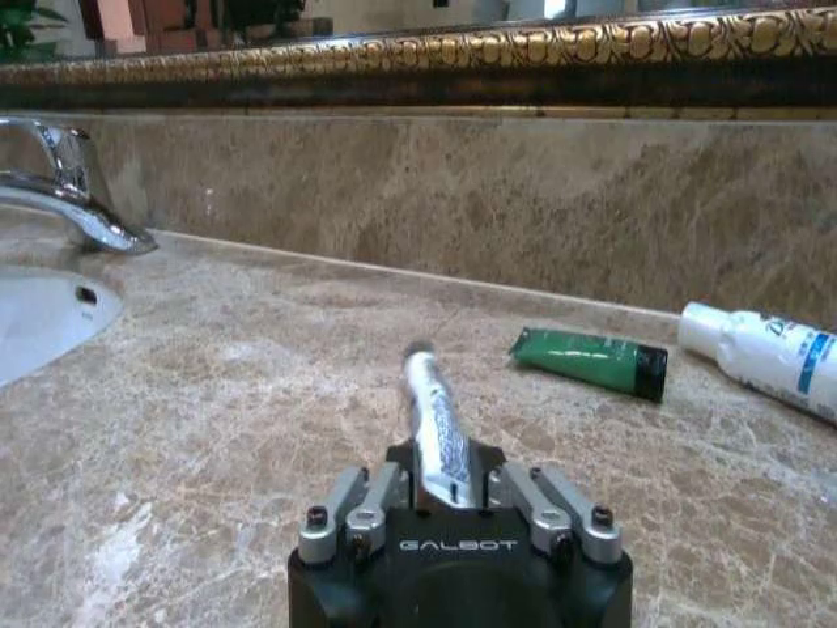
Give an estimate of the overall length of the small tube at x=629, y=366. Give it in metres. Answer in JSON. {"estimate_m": 0.096}
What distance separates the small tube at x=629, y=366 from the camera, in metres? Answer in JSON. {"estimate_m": 0.271}
